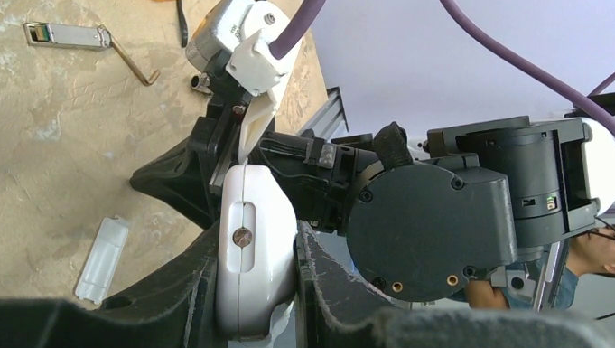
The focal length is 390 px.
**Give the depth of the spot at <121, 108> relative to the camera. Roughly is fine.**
12 inches

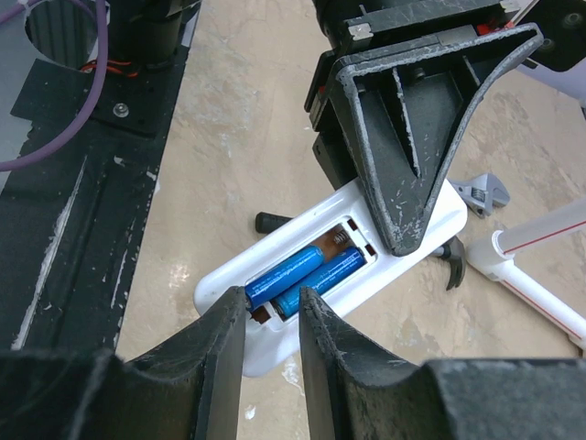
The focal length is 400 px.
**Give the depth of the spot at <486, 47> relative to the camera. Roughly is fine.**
7 inches

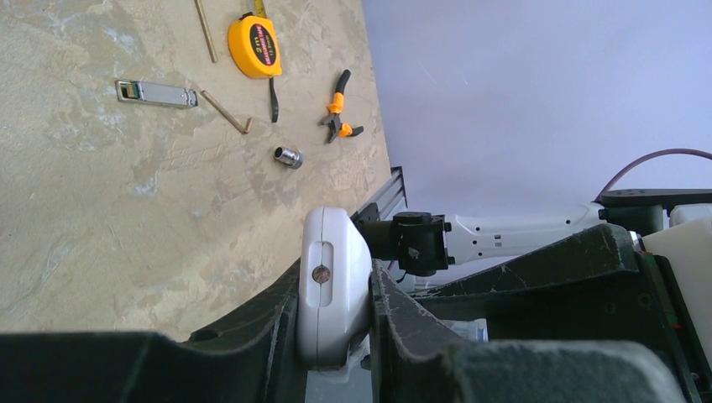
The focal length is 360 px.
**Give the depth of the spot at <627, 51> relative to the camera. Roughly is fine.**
24 inches

